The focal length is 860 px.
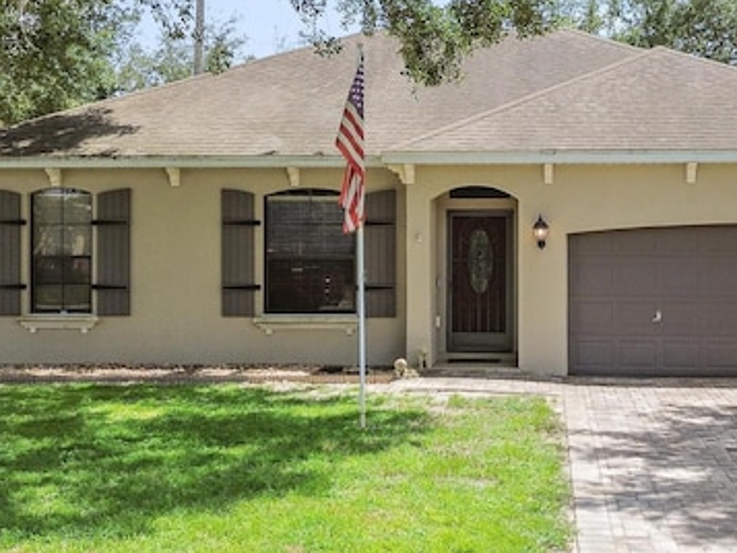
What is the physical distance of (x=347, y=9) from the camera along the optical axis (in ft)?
28.0

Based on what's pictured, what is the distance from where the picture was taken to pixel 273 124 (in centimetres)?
1215

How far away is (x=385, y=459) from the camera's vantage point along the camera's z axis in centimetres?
672

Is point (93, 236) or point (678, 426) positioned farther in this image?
point (93, 236)

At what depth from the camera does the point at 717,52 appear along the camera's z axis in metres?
22.3

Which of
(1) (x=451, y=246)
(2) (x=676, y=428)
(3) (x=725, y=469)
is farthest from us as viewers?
(1) (x=451, y=246)

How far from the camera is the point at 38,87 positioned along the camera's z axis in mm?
17482

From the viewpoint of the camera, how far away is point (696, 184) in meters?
10.3

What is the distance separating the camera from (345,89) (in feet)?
42.9

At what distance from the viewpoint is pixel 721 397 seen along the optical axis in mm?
9245

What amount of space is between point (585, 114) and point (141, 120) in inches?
251

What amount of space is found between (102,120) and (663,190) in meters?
8.08

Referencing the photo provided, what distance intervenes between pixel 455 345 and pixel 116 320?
4562 millimetres

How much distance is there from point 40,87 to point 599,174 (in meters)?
11.9

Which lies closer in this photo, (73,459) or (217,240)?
(73,459)

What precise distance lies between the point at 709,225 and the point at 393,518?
691cm

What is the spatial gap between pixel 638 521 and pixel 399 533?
155 cm

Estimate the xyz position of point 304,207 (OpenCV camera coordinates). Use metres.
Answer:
(-0.83, -0.93, 11.63)

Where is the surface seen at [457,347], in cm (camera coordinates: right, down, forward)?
(123, 97, 1180)

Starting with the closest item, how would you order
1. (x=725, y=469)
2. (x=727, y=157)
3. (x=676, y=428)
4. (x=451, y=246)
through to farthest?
1. (x=725, y=469)
2. (x=676, y=428)
3. (x=727, y=157)
4. (x=451, y=246)

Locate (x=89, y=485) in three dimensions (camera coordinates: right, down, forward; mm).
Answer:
(-1886, 1431, 6237)

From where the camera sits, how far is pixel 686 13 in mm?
22157
